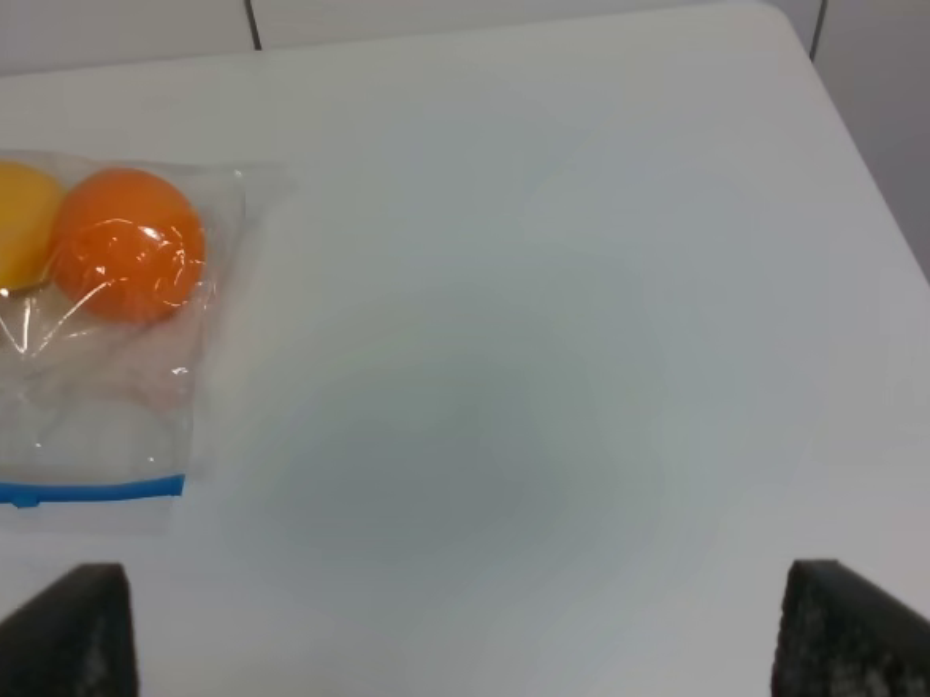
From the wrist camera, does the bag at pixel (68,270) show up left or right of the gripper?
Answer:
left
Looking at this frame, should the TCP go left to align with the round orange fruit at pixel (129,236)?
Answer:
yes
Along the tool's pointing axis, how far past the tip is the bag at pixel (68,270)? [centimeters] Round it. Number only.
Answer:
36
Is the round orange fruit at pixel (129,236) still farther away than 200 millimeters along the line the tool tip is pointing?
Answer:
yes
